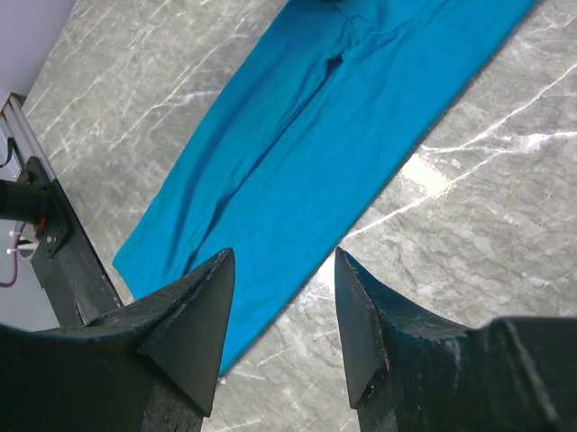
Operator: Range to the surface at x=123, y=238? I need it in centimeters.
Robot: 48.6
Operator: Tell me whether the surface at x=347, y=402 is closer to the camera than the surface at x=364, y=403.
Robot: No.
Operator: Find out if the surface at x=406, y=166 is farther than 20 cm from the camera
Robot: Yes.
Operator: Estimate depth: the surface at x=467, y=265. I need it in centimeters.
Robot: 27.6
Operator: Say the depth of the surface at x=157, y=257. I need it in centimeters.
Robot: 43.5
Operator: Say how far the surface at x=123, y=238 is from the surface at x=364, y=403. I need it in centimeters.
Robot: 47.4
Operator: What is the depth value of the surface at x=132, y=171? I need it in centimeters.
Robot: 49.2
